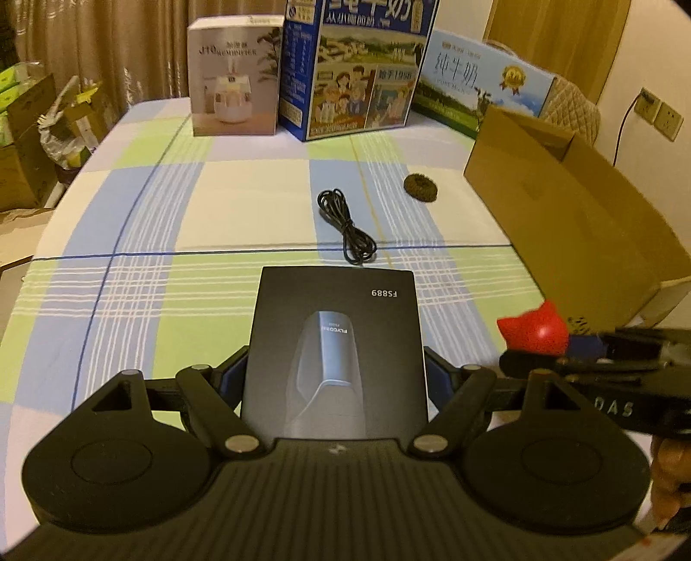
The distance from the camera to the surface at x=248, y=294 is 27.0 cm.
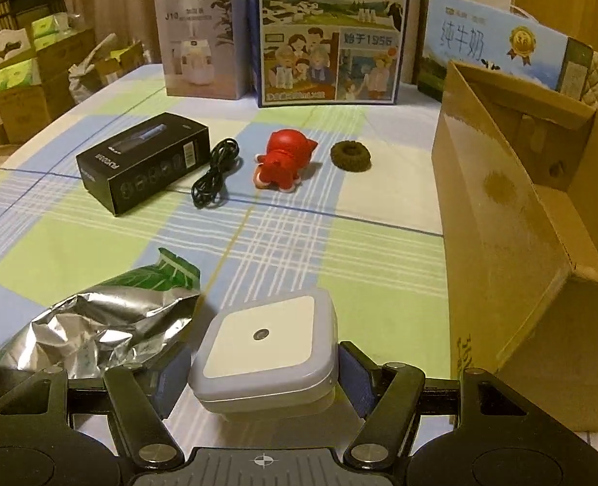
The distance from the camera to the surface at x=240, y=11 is 44.3 cm.
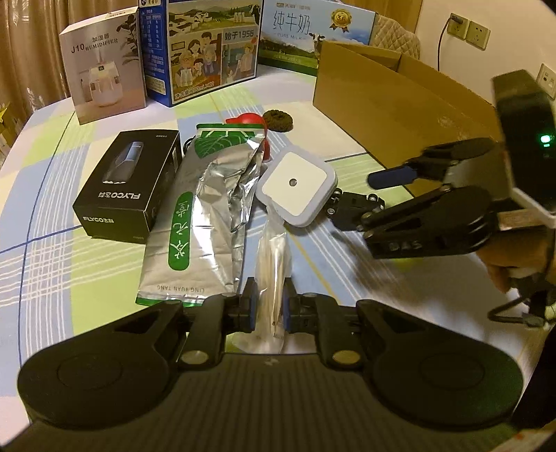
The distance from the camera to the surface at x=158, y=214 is 20.9 cm.
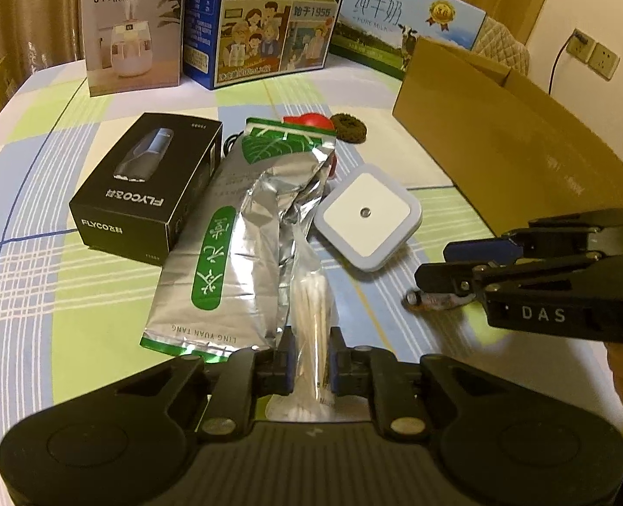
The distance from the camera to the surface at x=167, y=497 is 3.8 cm.
